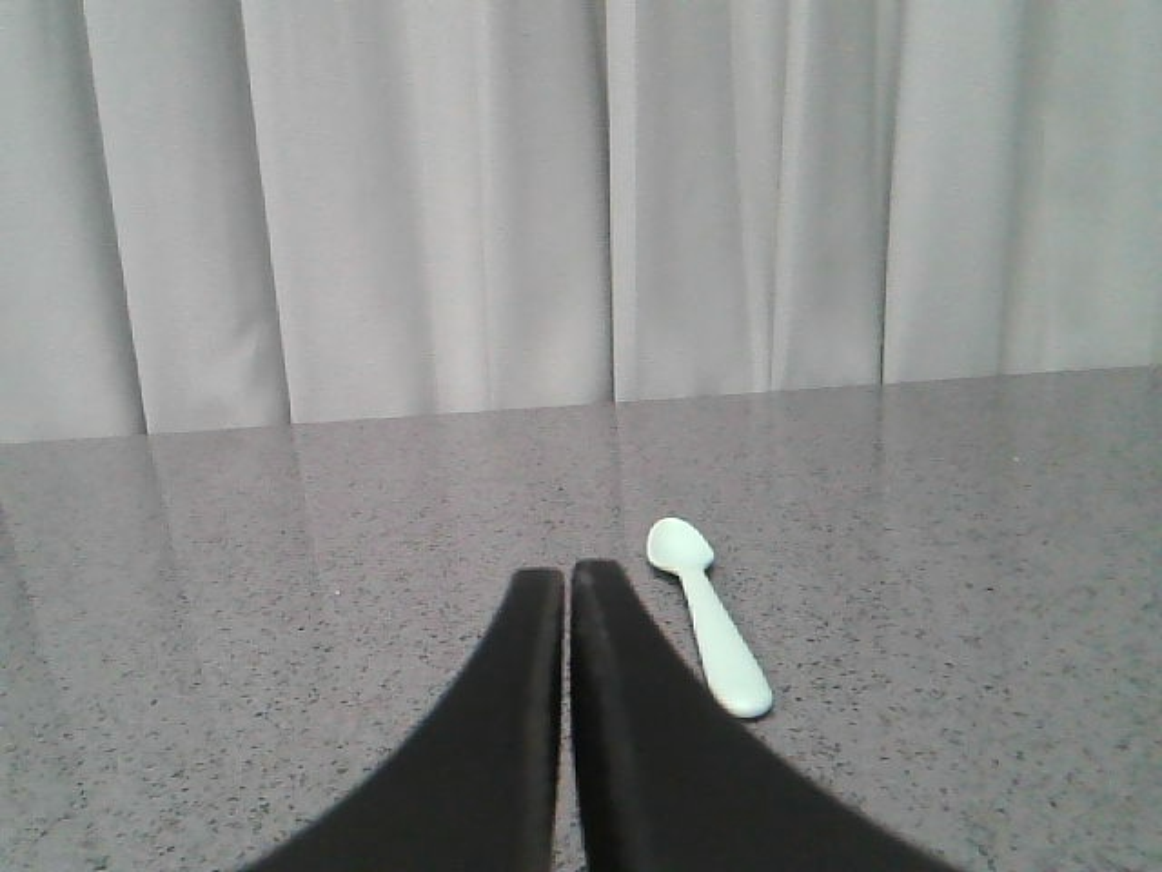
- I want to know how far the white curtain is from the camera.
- 0.716 meters
